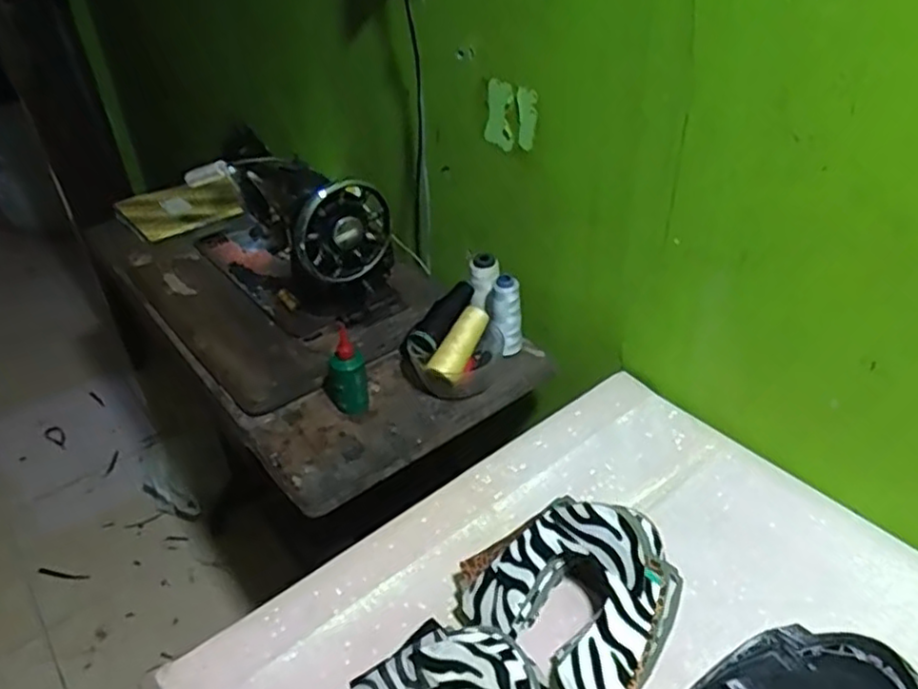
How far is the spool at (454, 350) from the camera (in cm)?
89.4
